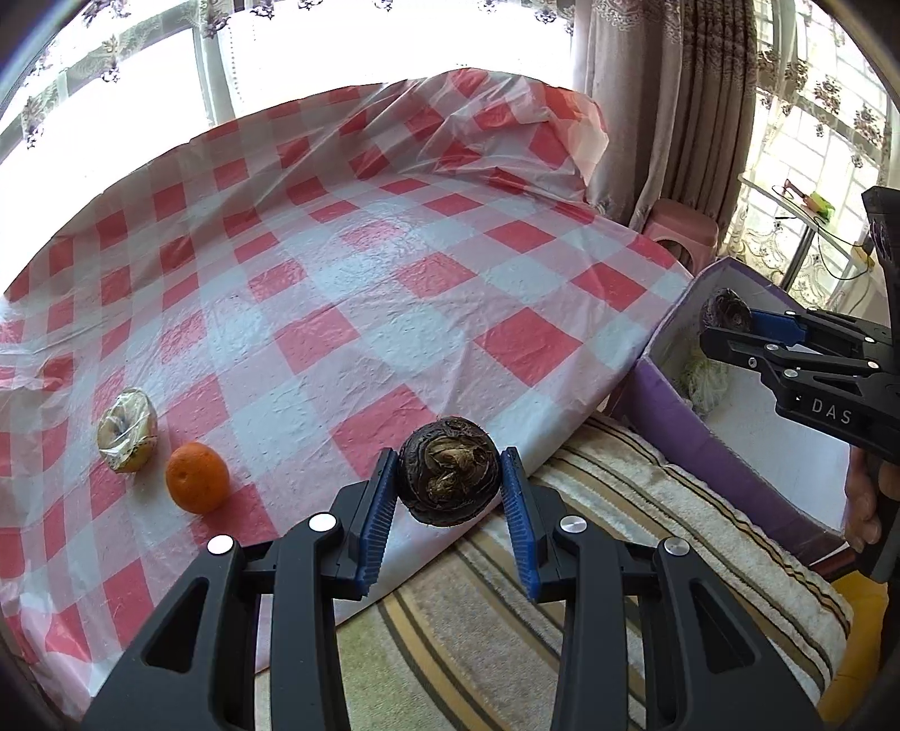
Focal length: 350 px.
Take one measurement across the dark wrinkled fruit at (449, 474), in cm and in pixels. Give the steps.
True size: about 3.9 cm
Edges: (449, 417), (449, 526)
Apparent size = 526 - 417 = 109 px
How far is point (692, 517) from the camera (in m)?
0.143
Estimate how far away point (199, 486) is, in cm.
14.5
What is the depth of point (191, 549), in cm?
14.4
